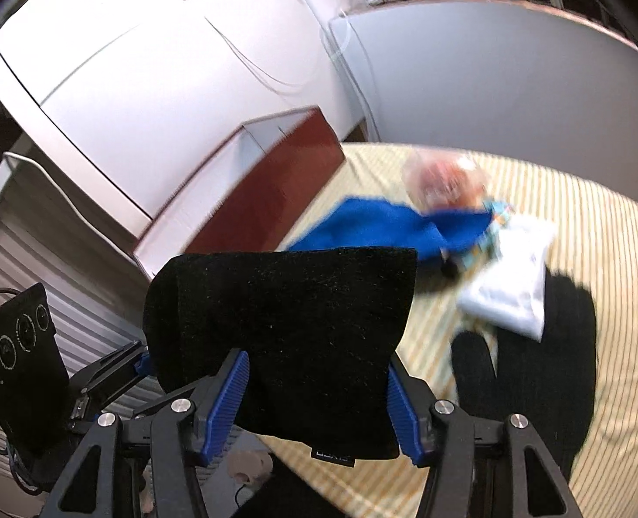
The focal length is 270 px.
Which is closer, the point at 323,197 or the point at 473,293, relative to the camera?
the point at 473,293

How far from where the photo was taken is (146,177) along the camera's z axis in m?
0.35

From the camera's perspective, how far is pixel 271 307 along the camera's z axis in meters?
0.11

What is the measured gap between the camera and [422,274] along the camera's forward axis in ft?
0.75

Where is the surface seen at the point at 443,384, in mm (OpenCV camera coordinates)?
(93, 90, 167)

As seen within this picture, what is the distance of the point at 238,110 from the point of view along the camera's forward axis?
437mm

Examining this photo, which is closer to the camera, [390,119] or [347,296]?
[347,296]

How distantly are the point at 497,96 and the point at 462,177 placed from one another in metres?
0.44

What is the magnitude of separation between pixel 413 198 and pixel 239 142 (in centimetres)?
32.2

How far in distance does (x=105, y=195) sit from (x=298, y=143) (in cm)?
29.6

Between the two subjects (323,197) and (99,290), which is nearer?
(323,197)

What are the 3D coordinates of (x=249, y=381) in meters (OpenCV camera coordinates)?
(-0.032, 0.056, 0.112)

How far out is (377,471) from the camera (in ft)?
0.48

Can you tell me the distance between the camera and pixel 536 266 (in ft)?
0.52

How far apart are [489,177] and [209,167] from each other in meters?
0.41

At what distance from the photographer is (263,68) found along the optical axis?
1.444 ft

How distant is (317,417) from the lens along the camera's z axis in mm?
104

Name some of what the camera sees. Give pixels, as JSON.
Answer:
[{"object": "striped tablecloth", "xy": [572, 208]}, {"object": "black mitten", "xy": [546, 352]}]
